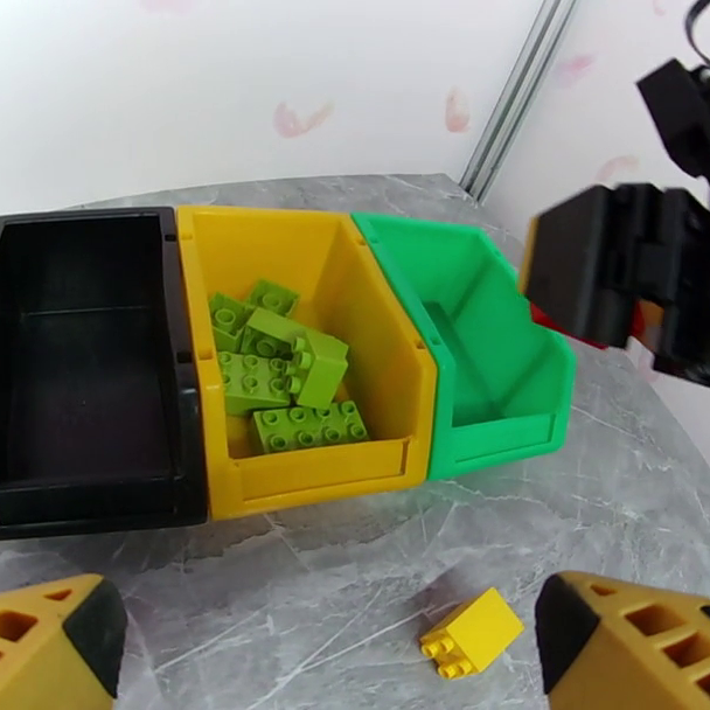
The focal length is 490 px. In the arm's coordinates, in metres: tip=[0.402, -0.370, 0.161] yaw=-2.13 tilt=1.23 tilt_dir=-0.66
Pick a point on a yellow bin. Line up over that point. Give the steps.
Yellow bin: pixel (324, 480)
Spot straight below the gripper: (247, 672)
Error right in the picture: about 0.027 m
Error up in the picture: about 0.093 m
Picture right, in the arm's axes = (cos(yaw), sin(yaw)) = (cos(-2.13), sin(-2.13)) = (-0.531, -0.848)
Picture up, in the arm's axes = (-sin(yaw), cos(yaw)) = (0.848, -0.531)
Move = error right * picture right + error up * picture up = 0.027 * (-0.531, -0.848) + 0.093 * (0.848, -0.531) = (0.065, -0.072) m
New position = tip + move = (0.402, -0.370) + (0.065, -0.072) = (0.467, -0.442) m
Length of the move = sqrt(0.065^2 + (-0.072)^2) = 0.097 m
Lined up before moving (within 0.02 m)? 0.097 >= 0.02, so no
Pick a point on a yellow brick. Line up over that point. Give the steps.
Yellow brick: pixel (473, 632)
Spot straight below the gripper: (247, 672)
Error right in the picture: about 0.107 m
Error up in the picture: about 0.018 m
Picture right, in the arm's axes = (cos(yaw), sin(yaw)) = (cos(-2.13), sin(-2.13)) = (-0.531, -0.848)
Picture up, in the arm's axes = (-sin(yaw), cos(yaw)) = (0.848, -0.531)
Move = error right * picture right + error up * picture up = 0.107 * (-0.531, -0.848) + 0.018 * (0.848, -0.531) = (-0.042, -0.100) m
New position = tip + move = (0.402, -0.370) + (-0.042, -0.100) = (0.360, -0.470) m
Length of the move = sqrt((-0.042)^2 + (-0.100)^2) = 0.108 m
Lined up before moving (within 0.02 m)? 0.108 >= 0.02, so no
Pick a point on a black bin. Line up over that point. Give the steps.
Black bin: pixel (78, 503)
Spot straight below the gripper: (247, 672)
Error right in the picture: about -0.087 m
Error up in the picture: about 0.059 m
Picture right, in the arm's axes = (cos(yaw), sin(yaw)) = (cos(-2.13), sin(-2.13)) = (-0.531, -0.848)
Picture up, in the arm's axes = (-sin(yaw), cos(yaw)) = (0.848, -0.531)
Move = error right * picture right + error up * picture up = -0.087 * (-0.531, -0.848) + 0.059 * (0.848, -0.531) = (0.096, 0.042) m
New position = tip + move = (0.402, -0.370) + (0.096, 0.042) = (0.498, -0.328) m
Length of the move = sqrt(0.096^2 + 0.042^2) = 0.105 m
Lined up before moving (within 0.02 m)? 0.105 >= 0.02, so no
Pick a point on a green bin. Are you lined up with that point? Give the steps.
Green bin: pixel (499, 433)
Spot straight below the gripper: (247, 672)
Error right in the picture: about 0.134 m
Error up in the picture: about 0.136 m
Picture right, in the arm's axes = (cos(yaw), sin(yaw)) = (cos(-2.13), sin(-2.13)) = (-0.531, -0.848)
Picture up, in the arm's axes = (-sin(yaw), cos(yaw)) = (0.848, -0.531)
Move = error right * picture right + error up * picture up = 0.134 * (-0.531, -0.848) + 0.136 * (0.848, -0.531) = (0.044, -0.186) m
New position = tip + move = (0.402, -0.370) + (0.044, -0.186) = (0.446, -0.556) m
Length of the move = sqrt(0.044^2 + (-0.186)^2) = 0.191 m
Lined up (within 0.02 m)? 0.191 >= 0.02, so no
